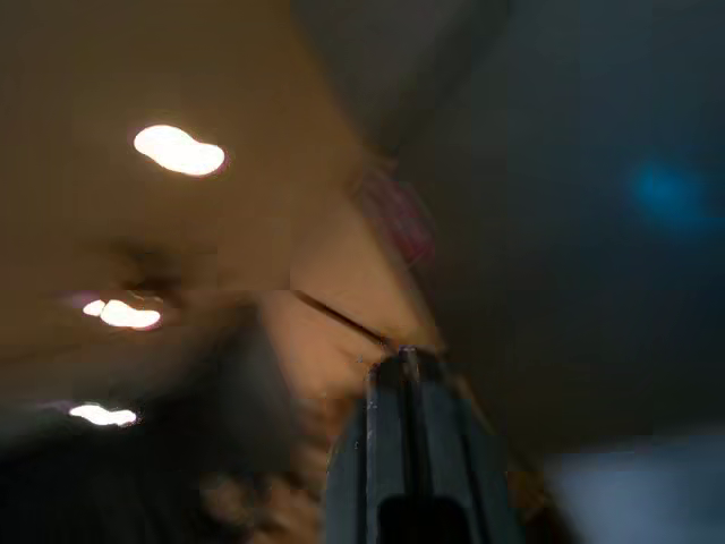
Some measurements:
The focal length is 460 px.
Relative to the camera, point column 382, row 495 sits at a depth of 7.3 cm.
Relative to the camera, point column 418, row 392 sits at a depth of 8.7 cm.
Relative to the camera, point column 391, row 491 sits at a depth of 7.3 cm.
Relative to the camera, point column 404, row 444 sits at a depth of 7.9 cm.
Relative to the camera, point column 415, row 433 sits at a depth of 8.1 cm.
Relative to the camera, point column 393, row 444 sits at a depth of 7.9 cm.
